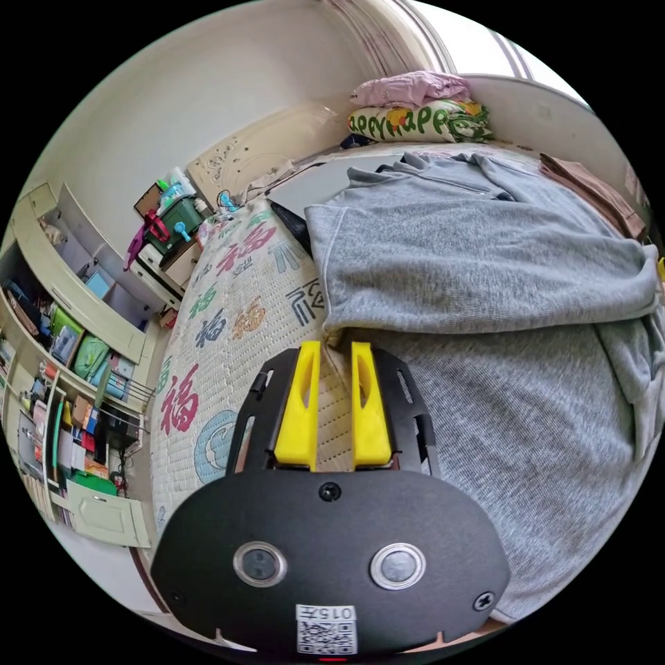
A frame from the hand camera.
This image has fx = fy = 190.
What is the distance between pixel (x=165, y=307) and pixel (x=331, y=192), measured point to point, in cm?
About 228.2cm
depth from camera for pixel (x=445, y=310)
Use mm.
About 155mm
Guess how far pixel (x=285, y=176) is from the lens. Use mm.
About 1240mm
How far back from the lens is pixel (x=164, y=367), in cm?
About 37.1cm
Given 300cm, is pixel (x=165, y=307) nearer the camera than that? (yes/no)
Yes
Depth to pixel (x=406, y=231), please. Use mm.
About 250mm
